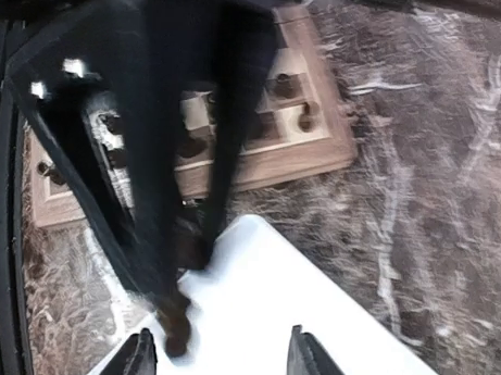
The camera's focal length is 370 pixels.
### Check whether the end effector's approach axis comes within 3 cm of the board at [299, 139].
nope

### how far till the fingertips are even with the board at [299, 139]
about 0.216 m

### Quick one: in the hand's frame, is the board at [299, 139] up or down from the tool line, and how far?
down: 0.025 m

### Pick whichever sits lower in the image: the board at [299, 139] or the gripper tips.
the gripper tips

